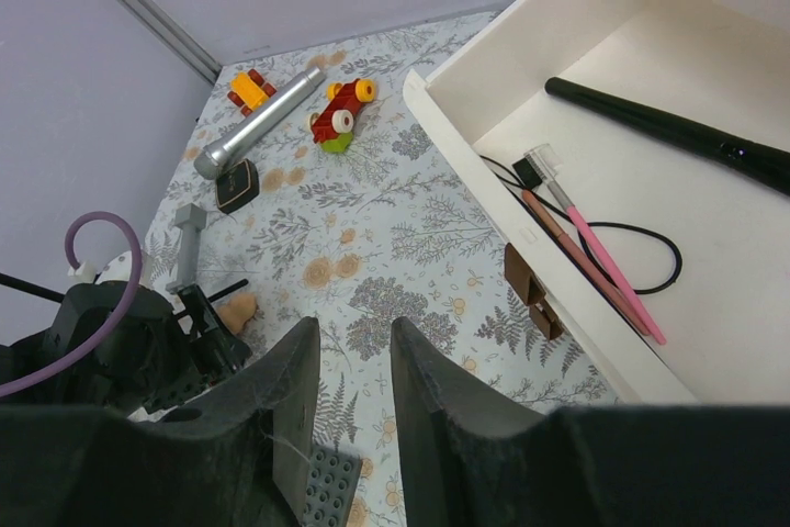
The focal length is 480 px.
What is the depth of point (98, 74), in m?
0.740
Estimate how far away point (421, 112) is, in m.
0.265
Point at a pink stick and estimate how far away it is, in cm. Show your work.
Position in the image: (602, 255)
Edges: (568, 207), (664, 344)
Apparent span = √((664 − 568)² + (344 − 207)²) = 167 px
Real span ≈ 8.5 cm
Depth = focal length × real span / apparent span = 480 × 8.5 / 167 = 24.4 cm
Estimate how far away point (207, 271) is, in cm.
66.1
